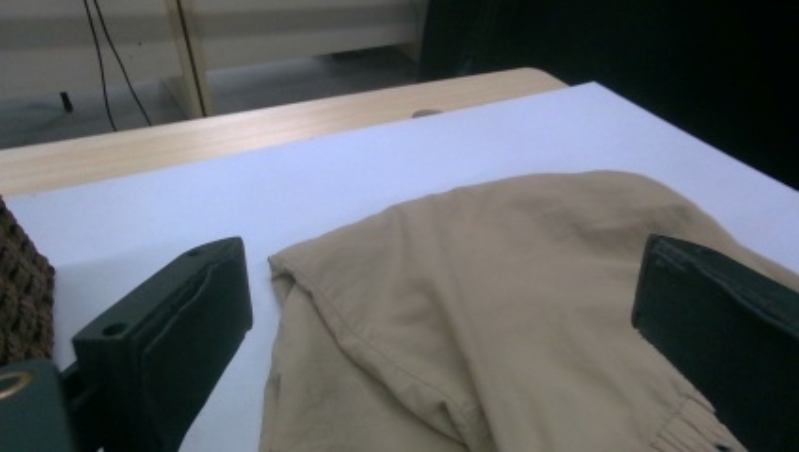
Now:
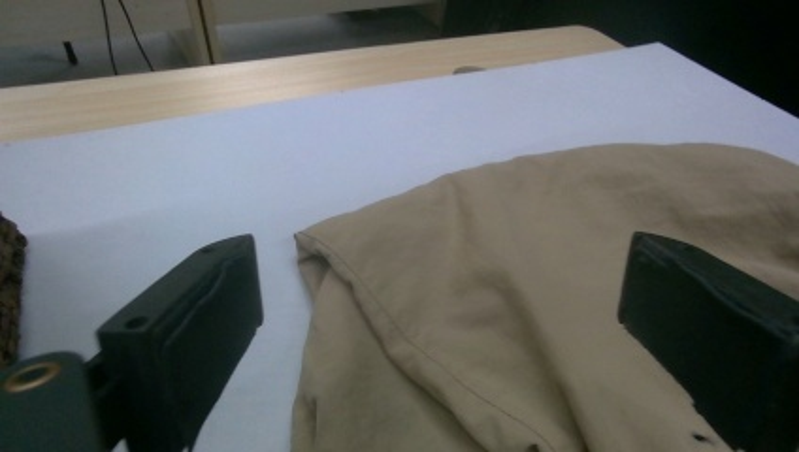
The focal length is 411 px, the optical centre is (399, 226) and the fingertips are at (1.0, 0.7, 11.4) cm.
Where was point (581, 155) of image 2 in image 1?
[506, 184]
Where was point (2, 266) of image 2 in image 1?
[41, 290]
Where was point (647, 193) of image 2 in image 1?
[556, 212]
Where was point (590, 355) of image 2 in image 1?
[494, 338]
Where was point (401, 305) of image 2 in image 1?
[350, 308]
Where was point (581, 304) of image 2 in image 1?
[494, 302]
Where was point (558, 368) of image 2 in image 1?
[462, 347]
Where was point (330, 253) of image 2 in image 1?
[295, 270]
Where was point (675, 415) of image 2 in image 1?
[562, 383]
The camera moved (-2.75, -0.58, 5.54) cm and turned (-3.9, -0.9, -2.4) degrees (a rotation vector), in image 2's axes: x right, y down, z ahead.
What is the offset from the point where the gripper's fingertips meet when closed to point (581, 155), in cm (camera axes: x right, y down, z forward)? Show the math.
Match in image 1: (506, 184)
Lens distortion: small
With the camera's turn undone = (506, 184) rotated by (3.9, 0.9, 2.4) degrees = (516, 160)
Shift in x = 516 − 581 = -65 px
Pixels from centre = 516 − 399 = 117 px
Depth = (focal length × move right − pixels from centre × move ahead) ÷ shift = (411 × (-2.75) − 117 × 5.54) ÷ (-65) = (-1130.25 − 648.18) ÷ (-65) = -1778.43 ÷ (-65) = 27.4 cm
Right of the camera = (x − centre x) × depth ÷ focal length = (581 − 399) × 27.4 ÷ 411 = 12.1 cm
Down from the camera = (y − centre y) × depth ÷ focal length = (155 − 226) × 27.4 ÷ 411 = -4.7 cm
From the fingertips = (right, down, depth) − fingertips = (12.1, -4.7, 27.4) − (1.0, 0.7, 11.4) = (11.1, -5.4, 16.0) cm
If I closed now, would that point be between the fingertips? no
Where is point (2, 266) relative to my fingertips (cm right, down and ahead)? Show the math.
Match in image 1: (41, 290)
Lens distortion: small
With the camera's turn undone = (41, 290) rotated by (3.9, 0.9, 2.4) degrees = (53, 246)
Shift in x = 53 − 2 = 51 px
Pixels from centre = 53 − 399 = -346 px
Depth = (focal length × move right − pixels from centre × move ahead) ÷ shift = (411 × (-2.75) − (-346) × 5.54) ÷ 51 = (-1130.25 − (-1916.84)) ÷ 51 = 786.59 ÷ 51 = 15.4 cm
Right of the camera = (x − centre x) × depth ÷ focal length = (2 − 399) × 15.4 ÷ 411 = -14.9 cm
Down from the camera = (y − centre y) × depth ÷ focal length = (266 − 226) × 15.4 ÷ 411 = 1.5 cm
From the fingertips = (right, down, depth) − fingertips = (-14.9, 1.5, 15.4) − (1.0, 0.7, 11.4) = (-15.9, 0.8, 4.0) cm
If I closed now, would that point be between the fingertips? no
